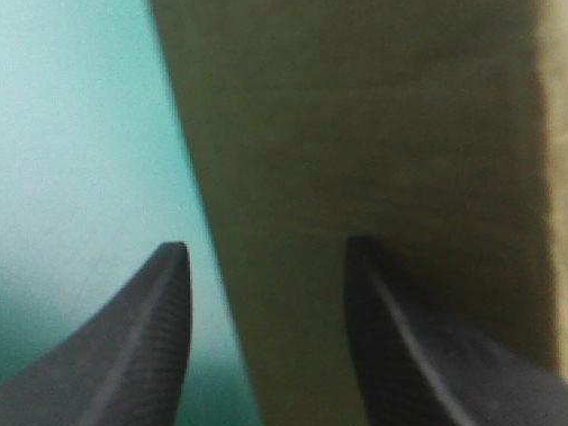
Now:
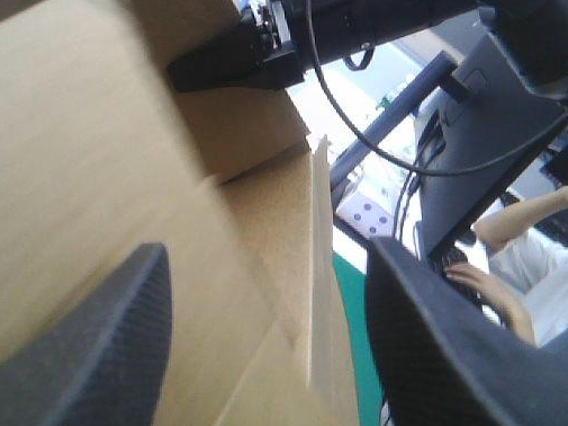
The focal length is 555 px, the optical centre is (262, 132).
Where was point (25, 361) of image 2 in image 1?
on the gripper
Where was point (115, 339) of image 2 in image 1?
on the gripper
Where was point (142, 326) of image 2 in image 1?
on the gripper
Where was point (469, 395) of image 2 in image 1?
on the gripper
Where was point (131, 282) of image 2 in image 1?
on the gripper
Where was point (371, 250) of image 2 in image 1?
on the gripper
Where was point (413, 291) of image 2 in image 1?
on the gripper
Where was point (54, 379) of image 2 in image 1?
on the gripper
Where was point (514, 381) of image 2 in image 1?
on the gripper
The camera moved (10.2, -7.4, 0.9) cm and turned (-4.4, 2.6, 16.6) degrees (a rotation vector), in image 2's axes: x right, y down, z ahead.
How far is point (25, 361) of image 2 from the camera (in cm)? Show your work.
Match in image 1: it moves with the camera, so can't triangulate
Depth by eye ≈ 7.5 cm
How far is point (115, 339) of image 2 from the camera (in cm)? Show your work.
Match in image 1: it moves with the camera, so can't triangulate
Depth by eye ≈ 8.3 cm
